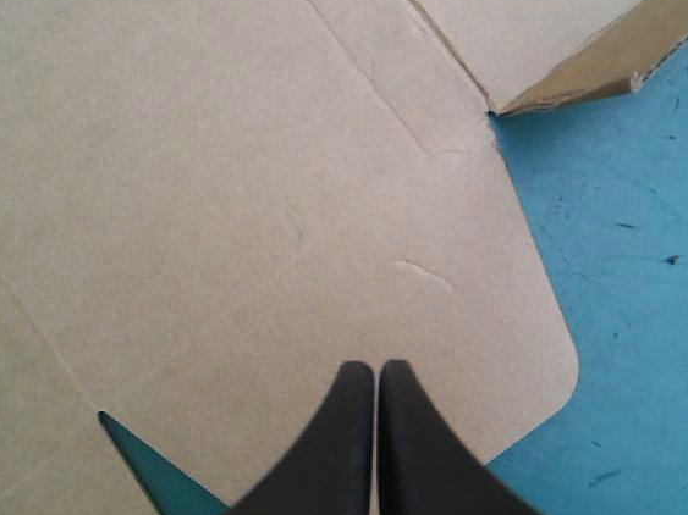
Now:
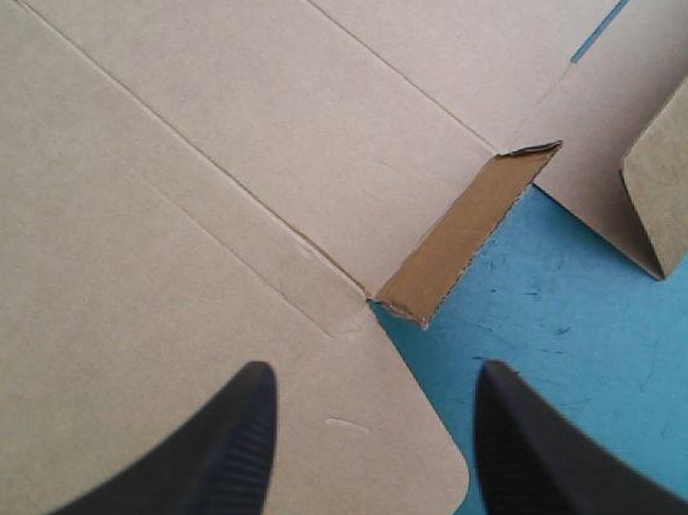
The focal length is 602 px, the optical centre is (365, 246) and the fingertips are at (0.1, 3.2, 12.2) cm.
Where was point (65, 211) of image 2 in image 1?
out of view
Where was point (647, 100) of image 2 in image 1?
out of view
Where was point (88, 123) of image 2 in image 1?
out of view
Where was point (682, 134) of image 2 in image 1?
out of view
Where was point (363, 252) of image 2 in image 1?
[499, 44]
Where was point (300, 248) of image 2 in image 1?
[409, 22]
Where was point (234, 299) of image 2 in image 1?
[305, 76]
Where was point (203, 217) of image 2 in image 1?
out of view
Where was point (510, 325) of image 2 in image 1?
[683, 190]
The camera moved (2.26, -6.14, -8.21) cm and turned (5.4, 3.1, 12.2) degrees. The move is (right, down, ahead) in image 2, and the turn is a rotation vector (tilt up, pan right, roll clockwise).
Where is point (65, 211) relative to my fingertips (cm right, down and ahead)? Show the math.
Same point in image 1: out of view, so can't triangulate
Depth ≈ 31.2 cm
Right of the camera = (x - centre x) × depth / focal length = (65 - 365) × 31.2 / 602 = -15.5 cm
Down from the camera = (y - centre y) × depth / focal length = (211 - 246) × 31.2 / 602 = -1.8 cm
From the fingertips = (right, down, depth) - fingertips = (-15.5, -1.8, 31.2) - (0.1, 3.2, 12.2) = (-15.6, -5.0, 19.0) cm
Between the fingers? no
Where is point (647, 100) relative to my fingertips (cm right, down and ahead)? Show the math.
Same point in image 1: out of view, so can't triangulate
Depth ≈ 30.9 cm
Right of the camera ≈ 14.3 cm
Down from the camera ≈ -7.4 cm
From the fingertips = (right, down, depth) - fingertips = (14.3, -7.4, 30.9) - (0.1, 3.2, 12.2) = (14.2, -10.6, 18.7) cm
Between the fingers? no
